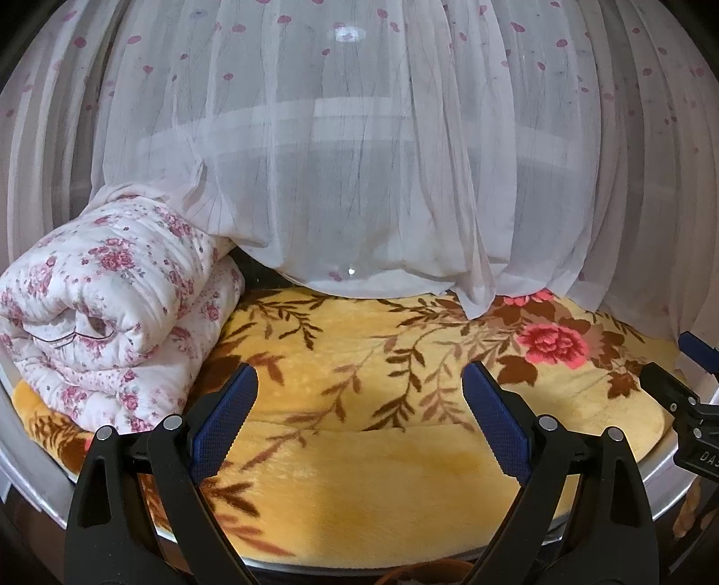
Which object, the sheer curtain @ (359, 180) or the yellow floral blanket @ (359, 473), has more distance to the camera?
sheer curtain
Let me know the depth of the spot at pixel (226, 229). (in centimeters) Number only.
50.2
whats closer to the camera the spot at pixel (517, 485) or the spot at pixel (212, 319)
spot at pixel (517, 485)
I'd like the distance from the camera to the spot at pixel (230, 301). (in centimeters) Number only.
59.0
Tell me how far into the scene the spot at pixel (405, 483) sits, measured from the camera. (in centimeters) Number only.
26.1
Compute the depth of the spot at pixel (379, 393) in camera coordinates. (in centimeters) Number only.
42.8
